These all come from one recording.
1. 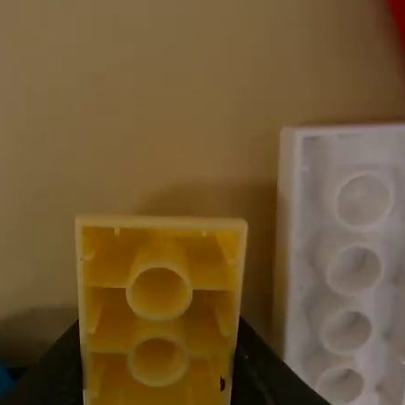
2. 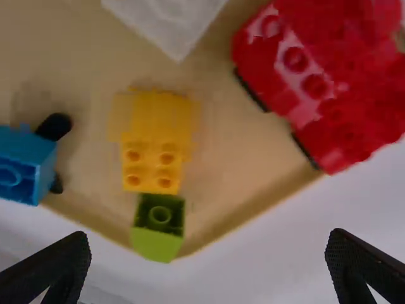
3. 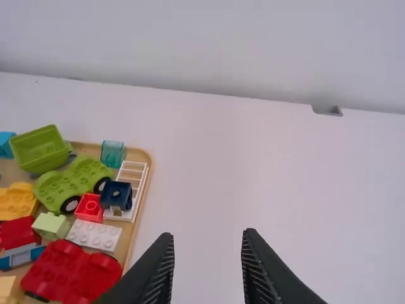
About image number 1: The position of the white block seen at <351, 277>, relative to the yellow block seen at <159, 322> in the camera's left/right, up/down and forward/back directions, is 46 mm right, 7 mm up and 11 mm forward.
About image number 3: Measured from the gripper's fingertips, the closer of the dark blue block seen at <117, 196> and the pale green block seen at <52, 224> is the dark blue block.
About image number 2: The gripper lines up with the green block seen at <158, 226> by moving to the left.
